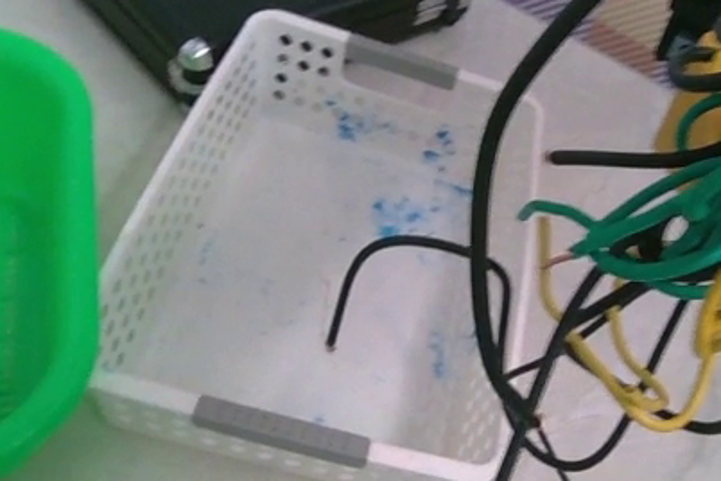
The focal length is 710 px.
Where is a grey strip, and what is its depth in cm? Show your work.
Pixel: (250, 424)
Edges: (194, 409), (366, 454)
Span in the image = √((366 - 194)² + (454 - 409)²) = 178 px
Physical span ≈ 7.9 cm
Distance from the camera = focal length · physical span / span in the image = 710 · 7.9 / 178 = 31.5 cm
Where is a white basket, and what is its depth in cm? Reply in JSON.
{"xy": [298, 164], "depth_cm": 51.8}
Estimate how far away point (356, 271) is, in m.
0.47
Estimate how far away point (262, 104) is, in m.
0.52
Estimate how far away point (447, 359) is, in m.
0.46
